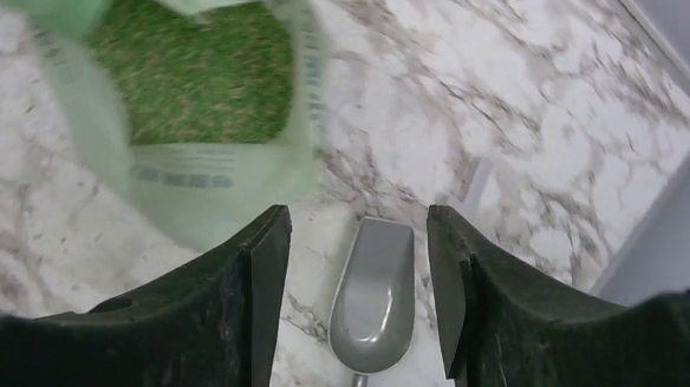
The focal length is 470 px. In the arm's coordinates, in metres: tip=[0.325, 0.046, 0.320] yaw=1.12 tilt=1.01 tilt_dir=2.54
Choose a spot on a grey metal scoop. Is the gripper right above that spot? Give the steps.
Grey metal scoop: at (373, 306)
Going straight down, the gripper lands at: (292, 209)
Gap right in the picture: about 0.082 m
Gap up in the picture: about -0.095 m
Picture right, in the arm's axes = (cos(yaw), sin(yaw)) = (cos(1.12), sin(1.12)) = (0.436, 0.900)
Picture up, in the arm's axes = (-sin(yaw), cos(yaw)) = (-0.900, 0.436)
Move = gap right * picture right + gap up * picture up = 0.082 * (0.436, 0.900) + (-0.095) * (-0.900, 0.436) = (0.121, 0.032) m
Target = tip + move = (0.325, 0.046) + (0.121, 0.032) = (0.446, 0.078) m
Distance to move = sqrt(0.121^2 + 0.032^2) = 0.125 m
Lined up (within 0.02 m)? 0.125 >= 0.02, so no
